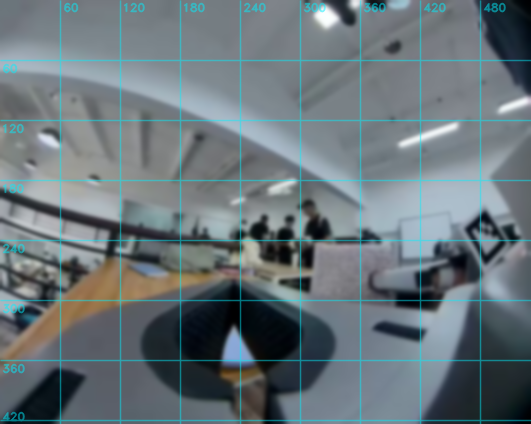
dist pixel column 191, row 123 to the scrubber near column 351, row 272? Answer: approximately 5.8 ft
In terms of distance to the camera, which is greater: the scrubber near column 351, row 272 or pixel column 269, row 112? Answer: pixel column 269, row 112
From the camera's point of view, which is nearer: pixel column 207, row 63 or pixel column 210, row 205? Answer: pixel column 207, row 63
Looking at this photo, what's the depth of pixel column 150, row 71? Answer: approximately 3.3 ft
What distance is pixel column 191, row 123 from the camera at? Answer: approximately 4.5 ft
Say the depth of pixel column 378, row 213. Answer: approximately 12.3 ft
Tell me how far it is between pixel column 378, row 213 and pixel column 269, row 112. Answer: approximately 11.8 ft
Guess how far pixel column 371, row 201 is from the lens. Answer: approximately 12.9 ft
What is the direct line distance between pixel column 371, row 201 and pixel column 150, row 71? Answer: approximately 16.6 ft
